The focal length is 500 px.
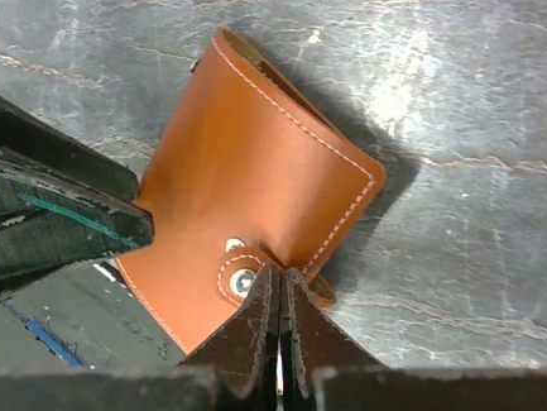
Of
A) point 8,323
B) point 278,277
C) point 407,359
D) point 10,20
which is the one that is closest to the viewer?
point 278,277

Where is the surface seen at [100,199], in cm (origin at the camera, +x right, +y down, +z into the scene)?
(-5.3, -0.2, 15.2)

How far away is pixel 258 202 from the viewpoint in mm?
159

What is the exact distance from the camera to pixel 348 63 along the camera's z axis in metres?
0.15

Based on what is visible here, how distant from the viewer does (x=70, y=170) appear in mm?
174

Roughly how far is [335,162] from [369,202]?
0.070 ft

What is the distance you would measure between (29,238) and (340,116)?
0.10 m

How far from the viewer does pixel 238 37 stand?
16.8cm

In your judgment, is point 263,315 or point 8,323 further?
point 8,323

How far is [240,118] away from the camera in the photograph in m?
0.16

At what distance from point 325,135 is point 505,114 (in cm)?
5.0

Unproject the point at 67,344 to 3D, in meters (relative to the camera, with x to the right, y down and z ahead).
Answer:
(-0.106, 0.072, 0.255)

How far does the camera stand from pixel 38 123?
0.17 metres

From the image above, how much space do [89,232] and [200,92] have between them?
5.7 centimetres

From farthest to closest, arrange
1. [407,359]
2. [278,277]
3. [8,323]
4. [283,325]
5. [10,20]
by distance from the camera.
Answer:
[8,323] → [10,20] → [407,359] → [278,277] → [283,325]

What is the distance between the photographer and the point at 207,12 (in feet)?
0.58

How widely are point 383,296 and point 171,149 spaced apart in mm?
90

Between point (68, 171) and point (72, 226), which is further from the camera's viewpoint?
point (68, 171)

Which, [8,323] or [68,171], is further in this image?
[8,323]

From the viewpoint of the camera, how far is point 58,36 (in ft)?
0.73

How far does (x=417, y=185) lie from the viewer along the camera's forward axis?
14.8 cm

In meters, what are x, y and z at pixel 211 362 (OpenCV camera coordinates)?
(-0.010, 0.026, 0.081)

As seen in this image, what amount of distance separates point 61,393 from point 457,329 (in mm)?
138
